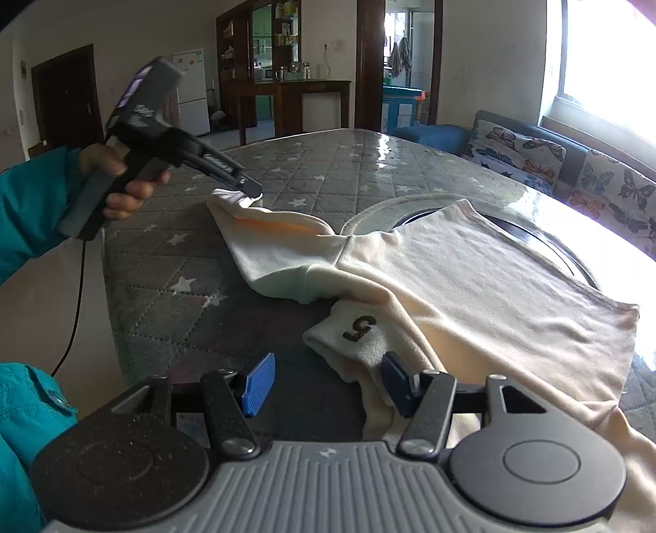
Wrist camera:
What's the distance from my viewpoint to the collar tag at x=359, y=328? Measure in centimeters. 19.0 cm
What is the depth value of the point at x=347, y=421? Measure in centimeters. 16.6 cm
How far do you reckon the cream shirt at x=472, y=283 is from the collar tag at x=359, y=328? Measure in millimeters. 131 mm
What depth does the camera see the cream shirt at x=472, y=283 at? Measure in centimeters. 25.6 cm
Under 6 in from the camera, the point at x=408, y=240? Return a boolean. false
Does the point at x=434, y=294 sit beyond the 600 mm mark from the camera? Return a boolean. false
